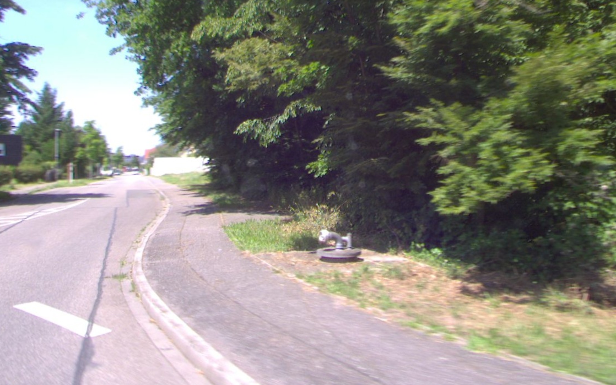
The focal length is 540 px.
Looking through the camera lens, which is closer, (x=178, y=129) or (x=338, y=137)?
(x=338, y=137)

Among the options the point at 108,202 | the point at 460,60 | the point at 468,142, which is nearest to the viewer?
the point at 468,142

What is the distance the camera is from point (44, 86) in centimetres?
6698

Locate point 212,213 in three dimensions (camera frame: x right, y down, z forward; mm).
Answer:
(-2830, 601, 16186)

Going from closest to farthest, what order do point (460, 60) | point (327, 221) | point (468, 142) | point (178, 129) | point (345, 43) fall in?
point (468, 142) → point (460, 60) → point (345, 43) → point (327, 221) → point (178, 129)

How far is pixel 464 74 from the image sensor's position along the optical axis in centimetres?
724

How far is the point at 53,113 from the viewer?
67.6 metres

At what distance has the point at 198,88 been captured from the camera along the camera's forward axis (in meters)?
23.1

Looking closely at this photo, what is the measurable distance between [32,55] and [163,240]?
1859cm

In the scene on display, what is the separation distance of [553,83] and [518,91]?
58 centimetres

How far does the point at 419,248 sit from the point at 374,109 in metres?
2.21

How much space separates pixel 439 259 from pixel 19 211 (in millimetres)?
15216

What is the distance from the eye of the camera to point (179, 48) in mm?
19078

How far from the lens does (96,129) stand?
199 ft

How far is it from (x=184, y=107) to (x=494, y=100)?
61.5 ft

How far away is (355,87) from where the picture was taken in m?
9.27

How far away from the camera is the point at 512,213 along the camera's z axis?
8767mm

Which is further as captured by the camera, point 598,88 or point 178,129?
point 178,129

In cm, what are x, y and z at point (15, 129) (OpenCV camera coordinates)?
(-3647, -756, 6708)

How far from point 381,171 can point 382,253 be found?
1.25 metres

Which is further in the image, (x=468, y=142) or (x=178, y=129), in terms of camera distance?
(x=178, y=129)

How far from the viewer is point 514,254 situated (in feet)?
24.2

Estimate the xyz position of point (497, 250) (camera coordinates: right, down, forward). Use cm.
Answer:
(247, 72, 710)
